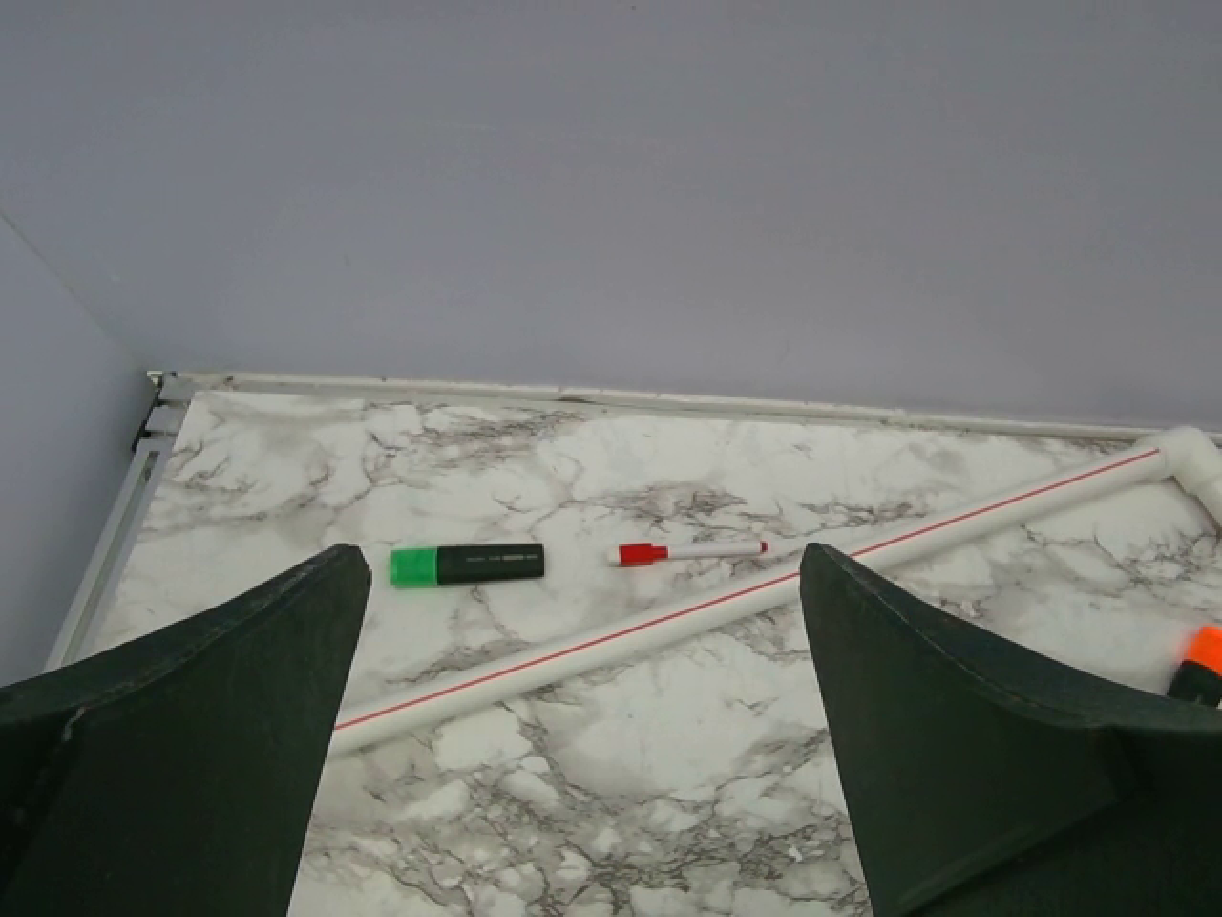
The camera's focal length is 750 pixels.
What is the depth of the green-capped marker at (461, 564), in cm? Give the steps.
Physical span: about 10.3 cm
Edges: (389, 568), (542, 561)
Apparent span = sqrt((542 - 389)^2 + (568 - 561)^2) = 153 px
Depth = focal length * physical span / apparent span = 750 * 10.3 / 153 = 50.5 cm
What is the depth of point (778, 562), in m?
0.529
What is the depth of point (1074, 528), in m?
0.547
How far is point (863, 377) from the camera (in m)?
0.572
